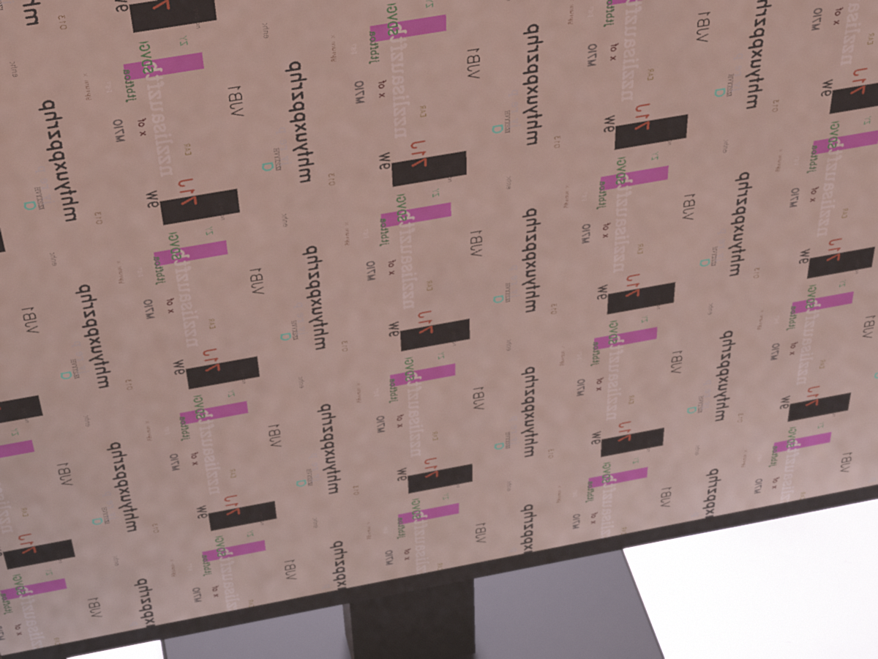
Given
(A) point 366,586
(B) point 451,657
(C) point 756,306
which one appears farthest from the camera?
(B) point 451,657

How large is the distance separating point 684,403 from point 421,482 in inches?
4.34

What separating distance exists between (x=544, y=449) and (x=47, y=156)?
9.96 inches

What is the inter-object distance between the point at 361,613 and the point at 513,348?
0.549 ft

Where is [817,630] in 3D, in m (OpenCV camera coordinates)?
(0.174, 0.138, 0.941)

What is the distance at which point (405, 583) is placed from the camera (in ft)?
2.834

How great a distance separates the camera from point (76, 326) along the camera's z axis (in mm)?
724

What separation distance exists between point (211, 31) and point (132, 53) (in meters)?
0.026

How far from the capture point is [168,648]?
930 millimetres

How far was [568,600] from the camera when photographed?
944 millimetres

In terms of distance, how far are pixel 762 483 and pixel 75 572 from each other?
289mm

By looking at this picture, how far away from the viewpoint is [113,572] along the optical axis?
816 millimetres

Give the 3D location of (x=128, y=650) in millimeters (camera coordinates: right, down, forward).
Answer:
(-143, 147, 942)

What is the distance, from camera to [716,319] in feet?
2.612

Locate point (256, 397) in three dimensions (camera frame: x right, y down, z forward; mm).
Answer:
(-68, 26, 768)

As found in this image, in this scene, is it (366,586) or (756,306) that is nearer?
(756,306)

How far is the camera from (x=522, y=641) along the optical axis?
928 millimetres

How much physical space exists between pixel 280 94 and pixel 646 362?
206 mm

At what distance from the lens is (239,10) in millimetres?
649

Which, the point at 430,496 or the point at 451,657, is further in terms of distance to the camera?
the point at 451,657

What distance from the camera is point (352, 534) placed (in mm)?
834

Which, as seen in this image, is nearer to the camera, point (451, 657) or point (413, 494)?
point (413, 494)

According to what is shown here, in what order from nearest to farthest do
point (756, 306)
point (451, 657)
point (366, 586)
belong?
1. point (756, 306)
2. point (366, 586)
3. point (451, 657)
